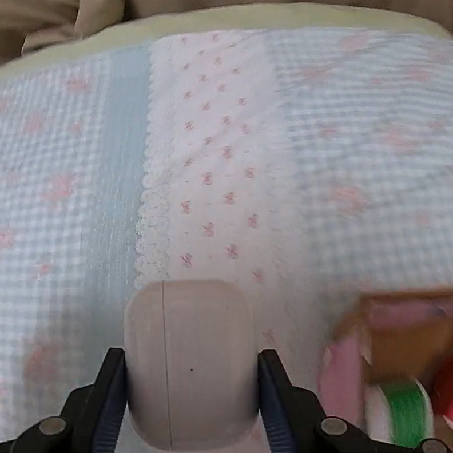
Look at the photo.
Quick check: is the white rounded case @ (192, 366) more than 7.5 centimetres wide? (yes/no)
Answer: No.
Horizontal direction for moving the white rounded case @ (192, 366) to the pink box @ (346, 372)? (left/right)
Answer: Right.
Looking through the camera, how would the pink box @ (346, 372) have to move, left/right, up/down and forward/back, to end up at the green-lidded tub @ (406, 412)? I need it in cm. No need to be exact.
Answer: 5 centimetres to the right; 3 centimetres down; 3 centimetres back.
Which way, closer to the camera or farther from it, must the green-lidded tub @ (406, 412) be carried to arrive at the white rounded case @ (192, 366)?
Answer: Closer.
